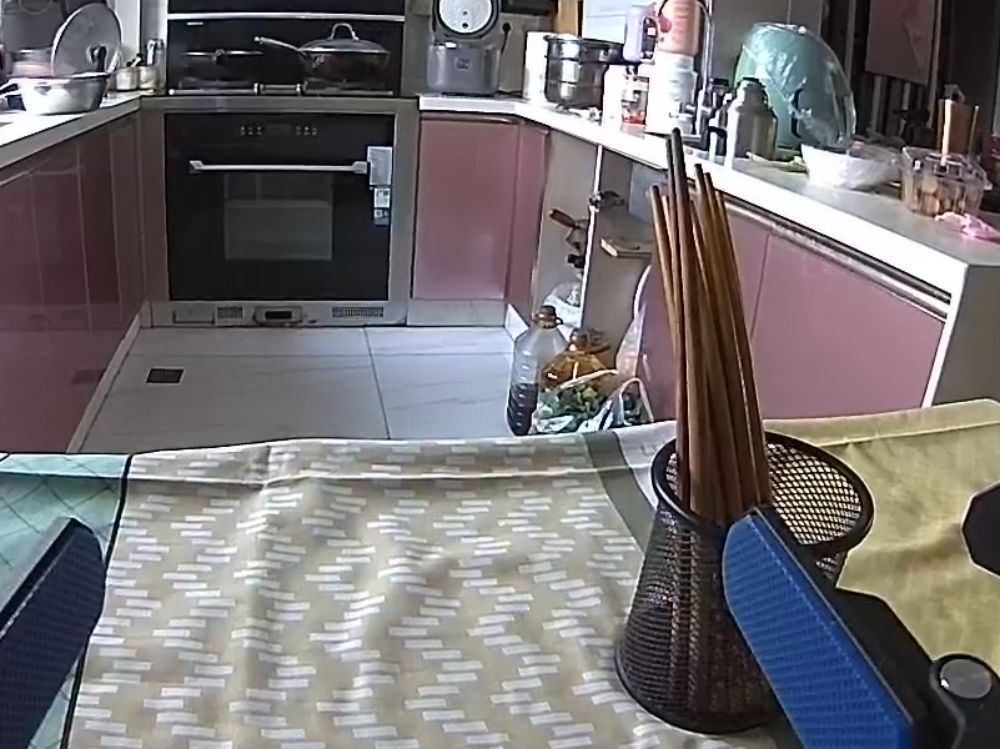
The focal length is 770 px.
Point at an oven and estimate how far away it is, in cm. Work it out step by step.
Position in the image: (280, 221)
Edges: (162, 210), (412, 210)
Size in pixels = 412 - 162 = 250 px
True size ≈ 82.7 cm
Distance from the camera = focal length × true size / size in pixels = 770 × 82.7 / 250 = 254.7 cm
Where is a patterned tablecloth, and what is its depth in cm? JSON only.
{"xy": [355, 695], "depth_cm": 27.7}
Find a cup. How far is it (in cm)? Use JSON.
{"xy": [691, 631], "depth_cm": 25.5}
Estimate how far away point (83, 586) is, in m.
0.099
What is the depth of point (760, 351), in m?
1.140
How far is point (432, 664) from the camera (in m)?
0.297
